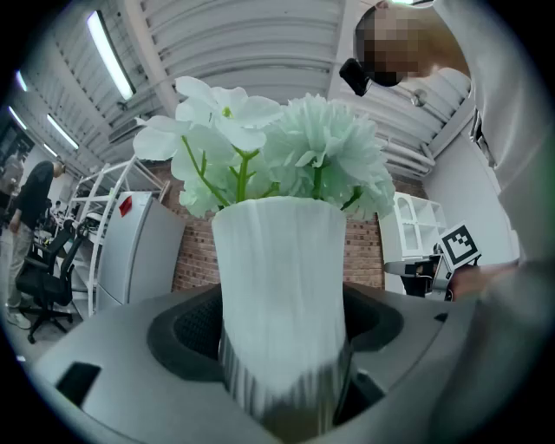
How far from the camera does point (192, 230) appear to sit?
4.207 feet

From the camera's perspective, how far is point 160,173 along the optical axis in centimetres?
161.3

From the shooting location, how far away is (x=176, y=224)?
3.555 feet

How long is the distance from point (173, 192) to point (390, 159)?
9.838 ft

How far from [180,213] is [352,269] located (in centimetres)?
198.0

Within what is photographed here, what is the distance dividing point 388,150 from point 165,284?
298.1 centimetres

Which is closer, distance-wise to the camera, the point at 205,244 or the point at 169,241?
the point at 169,241

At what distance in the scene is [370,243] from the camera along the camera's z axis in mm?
1221

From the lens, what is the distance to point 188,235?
1260 millimetres

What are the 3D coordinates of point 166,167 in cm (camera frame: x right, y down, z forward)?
(-179.6, -86.1, 164.4)

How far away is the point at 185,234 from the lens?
1264 millimetres

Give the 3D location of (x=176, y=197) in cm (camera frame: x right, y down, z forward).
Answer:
(-132.5, -31.0, 143.6)

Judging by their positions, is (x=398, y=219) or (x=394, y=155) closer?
(x=398, y=219)

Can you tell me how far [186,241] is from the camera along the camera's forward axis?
123.8 cm

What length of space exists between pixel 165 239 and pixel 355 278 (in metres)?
1.792

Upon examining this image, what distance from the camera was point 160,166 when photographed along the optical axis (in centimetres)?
166.5
